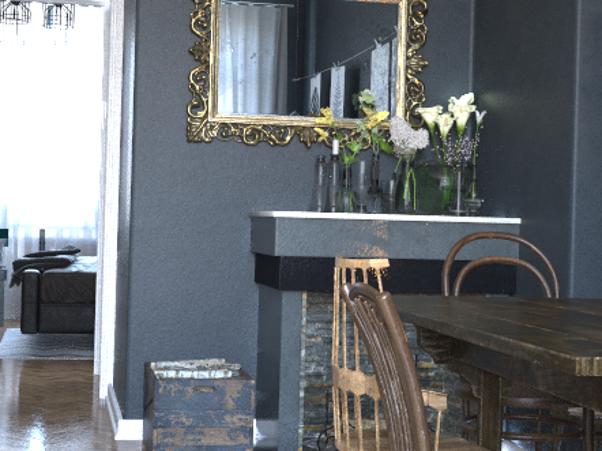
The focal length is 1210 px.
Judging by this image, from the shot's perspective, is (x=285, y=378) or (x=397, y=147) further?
(x=397, y=147)

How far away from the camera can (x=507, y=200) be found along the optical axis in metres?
4.94

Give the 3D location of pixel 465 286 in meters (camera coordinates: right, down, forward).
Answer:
(0.65, 0.24, 4.77)

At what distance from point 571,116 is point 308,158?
4.30 ft

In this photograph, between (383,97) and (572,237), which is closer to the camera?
(572,237)

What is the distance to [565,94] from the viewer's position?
4.39 metres

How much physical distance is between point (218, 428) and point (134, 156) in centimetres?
124

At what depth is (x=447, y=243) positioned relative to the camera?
4.74 meters

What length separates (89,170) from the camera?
34.9 ft

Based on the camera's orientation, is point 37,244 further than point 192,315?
Yes

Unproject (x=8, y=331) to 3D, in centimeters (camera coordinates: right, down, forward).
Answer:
(-228, 83, 947)

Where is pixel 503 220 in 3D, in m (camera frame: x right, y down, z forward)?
(0.80, -0.02, 4.77)

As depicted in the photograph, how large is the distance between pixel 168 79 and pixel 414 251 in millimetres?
1303

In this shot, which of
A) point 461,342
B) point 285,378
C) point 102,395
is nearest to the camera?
point 461,342

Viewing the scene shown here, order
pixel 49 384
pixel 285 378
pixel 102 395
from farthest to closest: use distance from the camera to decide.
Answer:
pixel 49 384
pixel 102 395
pixel 285 378

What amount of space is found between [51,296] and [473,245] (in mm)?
3951

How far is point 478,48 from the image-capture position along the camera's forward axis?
17.5 feet

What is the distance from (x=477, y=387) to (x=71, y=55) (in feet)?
25.9

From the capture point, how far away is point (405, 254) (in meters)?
4.71

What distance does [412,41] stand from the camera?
5.33 m

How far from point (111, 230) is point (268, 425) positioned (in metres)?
1.73

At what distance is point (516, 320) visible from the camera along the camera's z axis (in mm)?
2731

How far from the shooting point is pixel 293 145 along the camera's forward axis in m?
5.23
